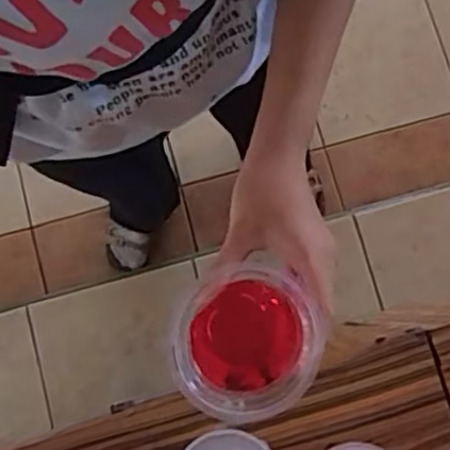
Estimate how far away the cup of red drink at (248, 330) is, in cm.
43.2
